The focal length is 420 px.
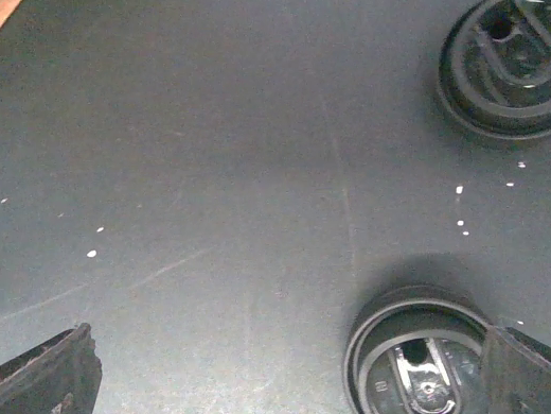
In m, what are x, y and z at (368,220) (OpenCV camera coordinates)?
(0.059, 0.008, 0.262)

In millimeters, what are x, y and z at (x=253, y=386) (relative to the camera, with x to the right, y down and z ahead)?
(-14, 113, 261)

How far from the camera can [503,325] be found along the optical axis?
245mm

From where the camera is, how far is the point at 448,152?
0.852 feet

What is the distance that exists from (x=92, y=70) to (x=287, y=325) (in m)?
0.226

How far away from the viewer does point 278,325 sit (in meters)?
0.263

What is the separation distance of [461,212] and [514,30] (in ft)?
0.347

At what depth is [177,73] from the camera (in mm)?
290

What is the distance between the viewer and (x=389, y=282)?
10.10 inches

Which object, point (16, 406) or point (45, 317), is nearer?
point (16, 406)

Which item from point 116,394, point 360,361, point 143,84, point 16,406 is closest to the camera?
point 16,406

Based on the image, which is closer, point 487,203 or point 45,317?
point 487,203

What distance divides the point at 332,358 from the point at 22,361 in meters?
0.208

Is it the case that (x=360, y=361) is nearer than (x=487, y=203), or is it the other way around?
(x=360, y=361)

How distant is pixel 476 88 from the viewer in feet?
0.736

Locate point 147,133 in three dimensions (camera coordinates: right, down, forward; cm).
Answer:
(-8.9, -5.1, 28.9)

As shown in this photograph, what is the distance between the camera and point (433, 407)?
0.677 ft

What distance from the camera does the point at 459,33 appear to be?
8.87 inches

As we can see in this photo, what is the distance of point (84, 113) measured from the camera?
29.7 centimetres

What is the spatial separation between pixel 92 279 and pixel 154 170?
8.5cm

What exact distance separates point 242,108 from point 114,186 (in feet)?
0.338

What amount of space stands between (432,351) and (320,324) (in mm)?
73

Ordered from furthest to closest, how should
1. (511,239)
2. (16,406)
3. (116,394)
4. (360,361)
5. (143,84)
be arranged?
(143,84)
(116,394)
(511,239)
(360,361)
(16,406)
